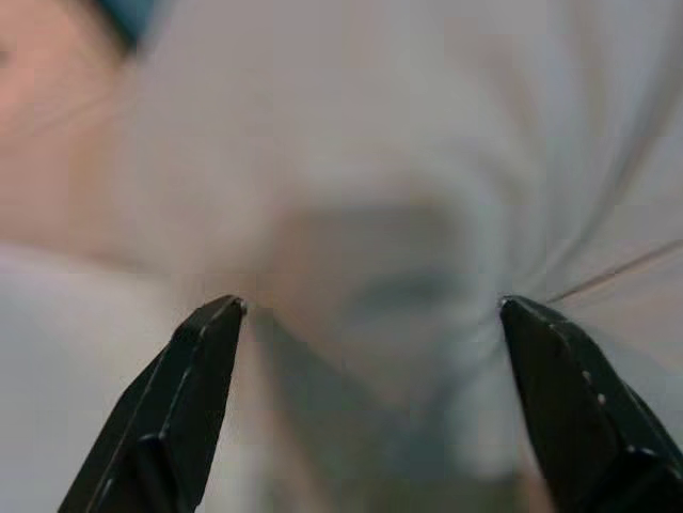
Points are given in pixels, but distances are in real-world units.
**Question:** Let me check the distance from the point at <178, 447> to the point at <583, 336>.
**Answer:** roughly 7.4 centimetres

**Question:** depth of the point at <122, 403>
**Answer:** roughly 7.5 centimetres

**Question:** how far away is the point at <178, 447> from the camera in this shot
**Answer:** roughly 7.2 centimetres

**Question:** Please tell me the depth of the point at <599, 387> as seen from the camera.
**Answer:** roughly 8.2 centimetres

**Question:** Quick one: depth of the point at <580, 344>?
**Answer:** roughly 7.9 centimetres

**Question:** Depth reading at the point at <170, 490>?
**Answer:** roughly 7.2 centimetres

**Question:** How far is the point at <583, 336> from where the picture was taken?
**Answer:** roughly 8.0 centimetres

